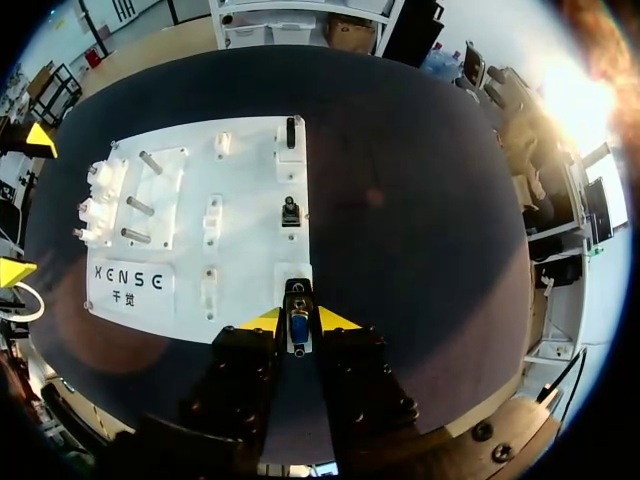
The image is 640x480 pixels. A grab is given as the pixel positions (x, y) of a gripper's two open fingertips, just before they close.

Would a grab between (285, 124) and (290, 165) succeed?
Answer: Yes

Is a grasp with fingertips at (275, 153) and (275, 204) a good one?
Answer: No

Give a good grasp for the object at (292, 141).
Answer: [[264, 147], [315, 150]]

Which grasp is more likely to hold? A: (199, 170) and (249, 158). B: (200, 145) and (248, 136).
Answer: B

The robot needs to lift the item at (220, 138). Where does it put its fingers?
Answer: [[210, 144], [238, 142]]

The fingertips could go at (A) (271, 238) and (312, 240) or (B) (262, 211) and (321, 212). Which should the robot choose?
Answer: B

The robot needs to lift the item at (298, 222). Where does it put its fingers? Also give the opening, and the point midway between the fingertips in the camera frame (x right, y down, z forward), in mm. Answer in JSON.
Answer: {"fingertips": [[271, 215], [312, 216]], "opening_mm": 38, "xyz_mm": [-15, -16, 197]}

